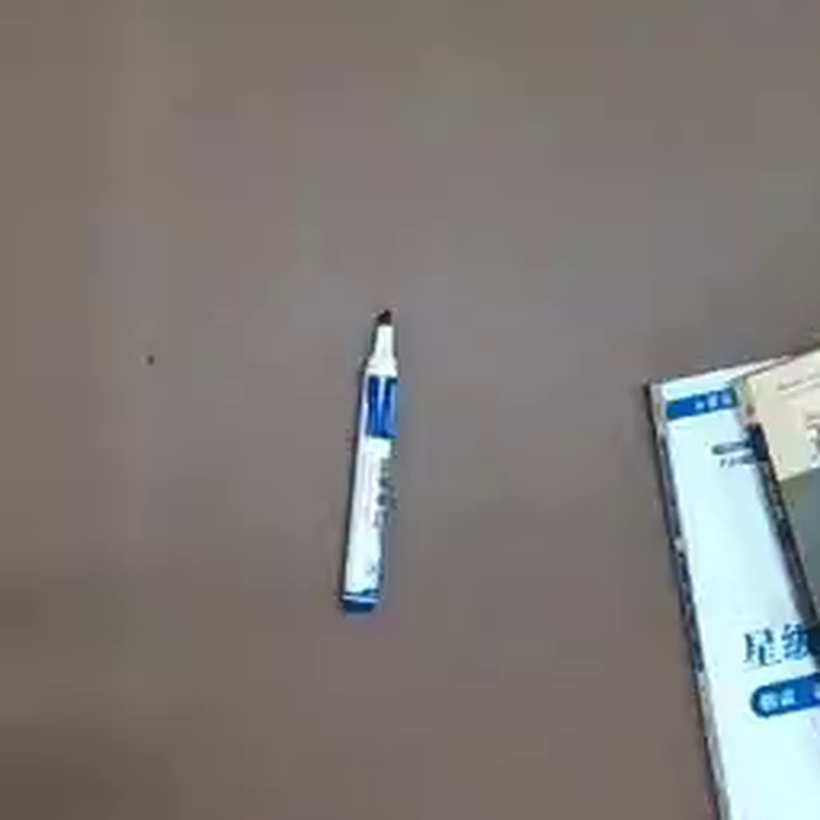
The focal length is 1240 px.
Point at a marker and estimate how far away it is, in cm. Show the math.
Pixel: (382, 373)
Endpoints: (360, 611), (389, 311)
Apparent size = √((389 - 360)² + (611 - 311)²) = 301 px
Real size ≈ 13.8 cm
Distance from the camera = focal length × real size / apparent size = 1240 × 13.8 / 301 = 56.9 cm
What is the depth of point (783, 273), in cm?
57.4
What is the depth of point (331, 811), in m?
0.592
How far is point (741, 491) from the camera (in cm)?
57.2
